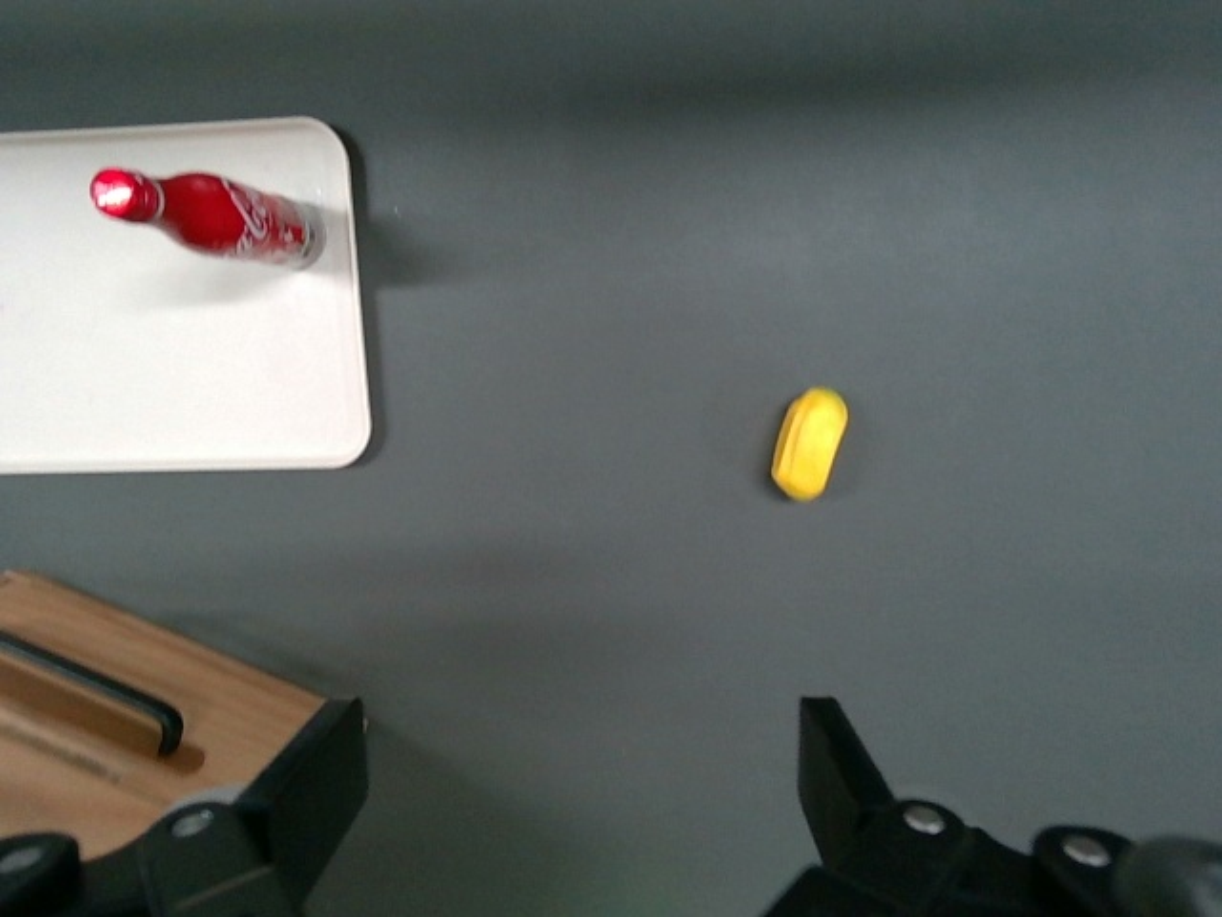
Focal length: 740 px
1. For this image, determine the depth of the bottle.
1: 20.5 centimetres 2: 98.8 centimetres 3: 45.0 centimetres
3
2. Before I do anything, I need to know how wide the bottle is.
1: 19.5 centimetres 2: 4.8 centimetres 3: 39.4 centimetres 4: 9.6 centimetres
2
